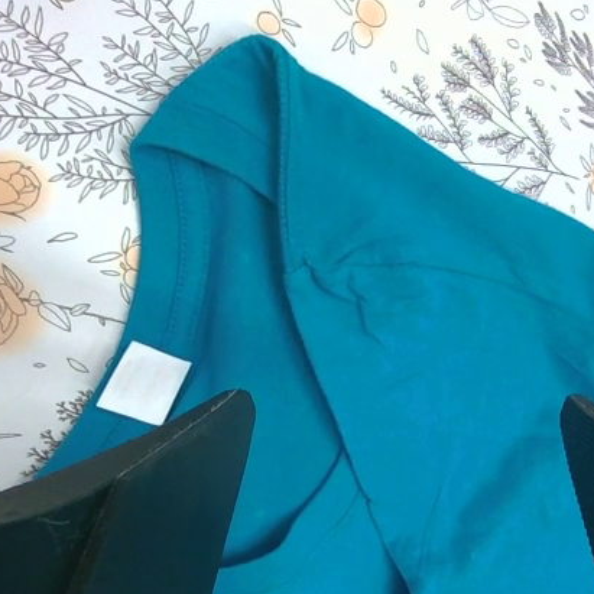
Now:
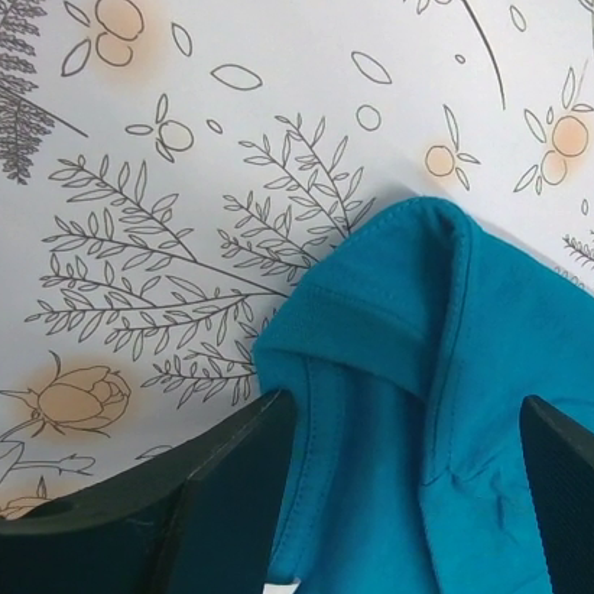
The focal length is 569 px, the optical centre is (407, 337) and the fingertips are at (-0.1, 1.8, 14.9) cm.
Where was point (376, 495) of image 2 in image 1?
[243, 276]
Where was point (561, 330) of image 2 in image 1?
[386, 157]
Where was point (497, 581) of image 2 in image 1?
[372, 382]
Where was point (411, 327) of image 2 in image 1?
[254, 138]
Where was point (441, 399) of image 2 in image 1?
[287, 199]
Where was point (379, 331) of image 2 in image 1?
[231, 139]
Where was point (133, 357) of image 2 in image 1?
[41, 156]
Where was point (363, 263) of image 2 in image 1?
[210, 84]
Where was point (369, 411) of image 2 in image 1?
[231, 207]
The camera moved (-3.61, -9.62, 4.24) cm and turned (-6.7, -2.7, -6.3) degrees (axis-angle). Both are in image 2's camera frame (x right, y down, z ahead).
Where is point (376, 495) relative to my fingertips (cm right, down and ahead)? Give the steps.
Same point in image 1: (243, 276)
Lens distortion: small
With the camera's turn undone = (243, 276) rotated by (6.7, 2.7, 6.3) degrees = (280, 192)
Disparity in y = 192 − 495 = -303 px
Pixels from centre = 192 − 337 = -145 px
Depth = (focal length × move down − pixels from centre × move ahead) / disparity = (569 × (-9.62) − (-145) × 4.24) / (-303) = (-5473.78 − (-614.8)) / (-303) = -4858.98 / (-303) = 16.0 cm
Right of the camera = (x − centre x) × depth / focal length = (376 − 407) × 16.0 / 569 = -0.9 cm
Down from the camera = (y − centre y) × depth / focal length = (495 − 337) × 16.0 / 569 = 4.4 cm
From the fingertips = (right, down, depth) − fingertips = (-0.9, 4.4, 16.0) − (-0.1, 1.8, 14.9) = (-0.8, 2.6, 1.1) cm
If I closed now, would that point be between the fingertips? no
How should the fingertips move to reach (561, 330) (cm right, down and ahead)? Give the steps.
Same point in image 1: (386, 157)
Lens distortion: small
With the camera's turn undone = (386, 157) rotated by (6.7, 2.7, 6.3) degrees = (437, 81)
Disparity in y = 81 − 330 = -249 px
Pixels from centre = 81 − 337 = -256 px
Depth = (focal length × move down − pixels from centre × move ahead) / disparity = (569 × (-9.62) − (-256) × 4.24) / (-249) = (-5473.78 − (-1085.44)) / (-249) = -4388.34 / (-249) = 17.6 cm
Right of the camera = (x − centre x) × depth / focal length = (561 − 407) × 17.6 / 569 = 4.8 cm
Down from the camera = (y − centre y) × depth / focal length = (330 − 337) × 17.6 / 569 = -0.2 cm
From the fingertips = (right, down, depth) − fingertips = (4.8, -0.2, 17.6) − (-0.1, 1.8, 14.9) = (4.9, -2.0, 2.7) cm
If I closed now, would that point be between the fingertips? no
